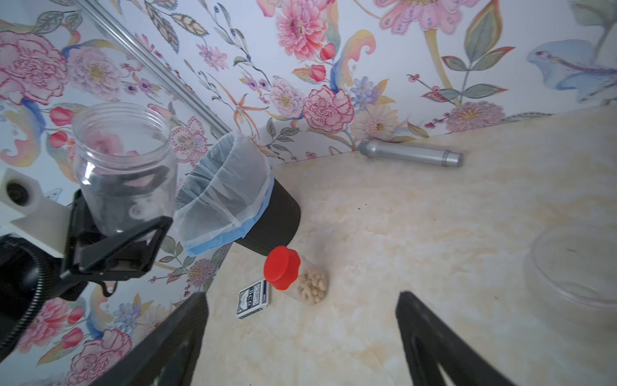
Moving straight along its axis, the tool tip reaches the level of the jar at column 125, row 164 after 11.6 centimetres.
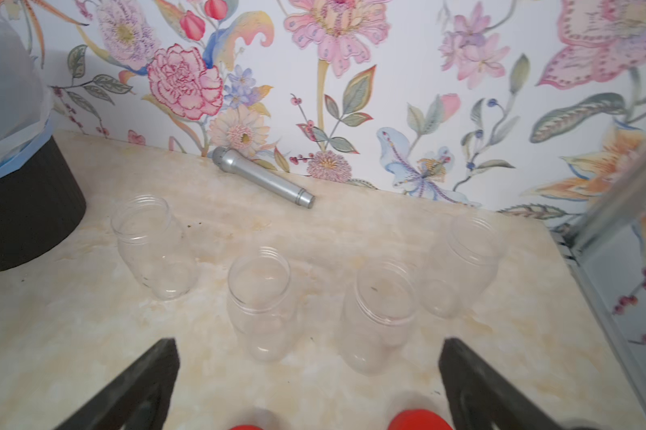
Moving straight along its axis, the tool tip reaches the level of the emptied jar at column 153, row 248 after 19.0 centimetres.
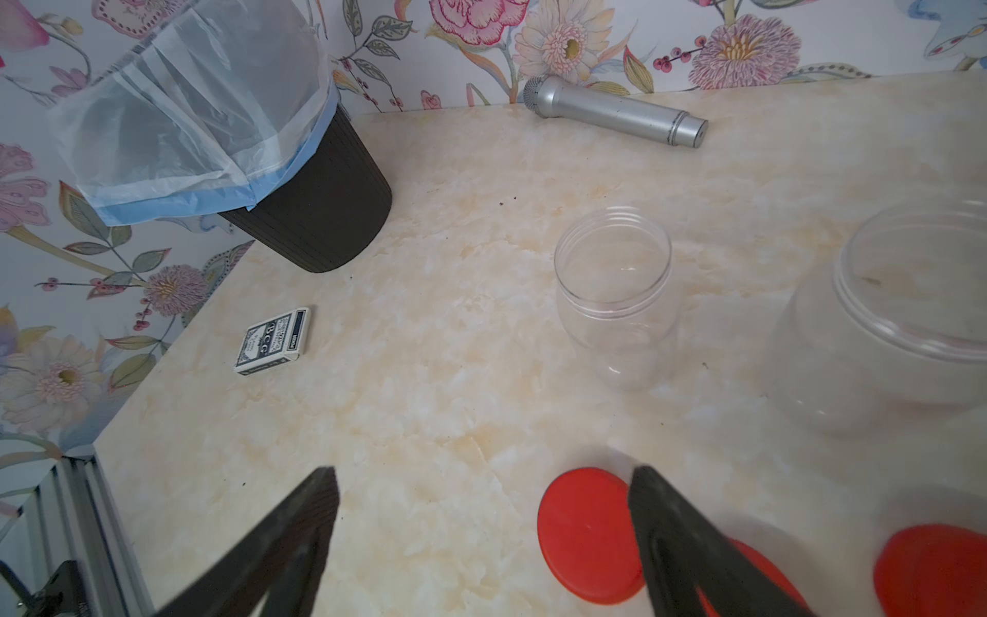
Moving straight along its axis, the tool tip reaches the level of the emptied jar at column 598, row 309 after 9.7 centimetres.
